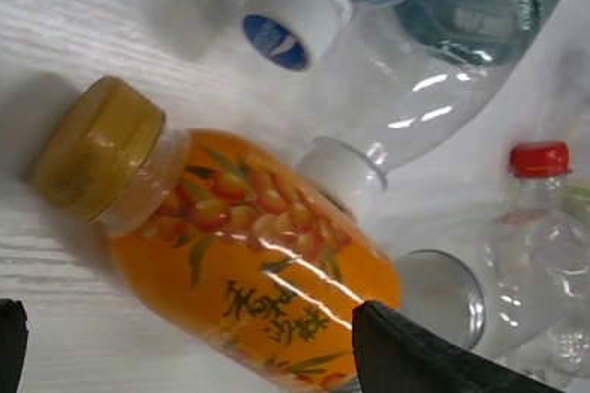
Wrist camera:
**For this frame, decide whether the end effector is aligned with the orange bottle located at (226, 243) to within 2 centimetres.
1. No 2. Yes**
2

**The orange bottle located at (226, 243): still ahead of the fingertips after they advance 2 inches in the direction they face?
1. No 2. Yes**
1

